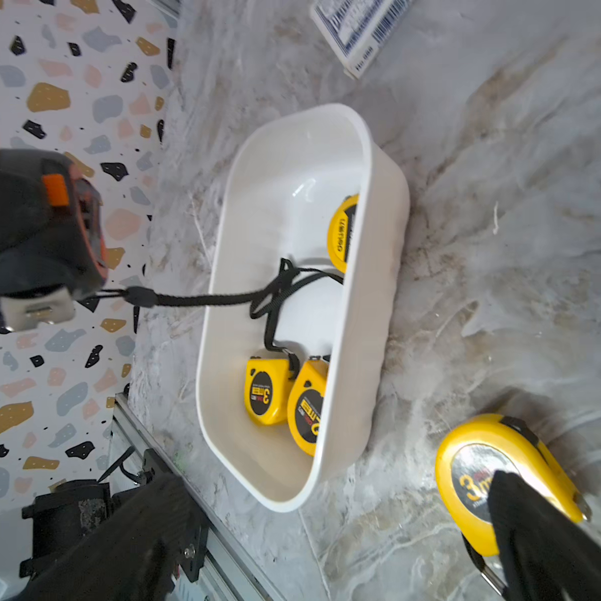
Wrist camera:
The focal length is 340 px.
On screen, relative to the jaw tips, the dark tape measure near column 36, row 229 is higher.
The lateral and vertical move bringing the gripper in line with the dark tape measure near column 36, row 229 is 100 millimetres to the left and 57 millimetres up.
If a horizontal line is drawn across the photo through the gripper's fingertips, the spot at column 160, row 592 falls below it.
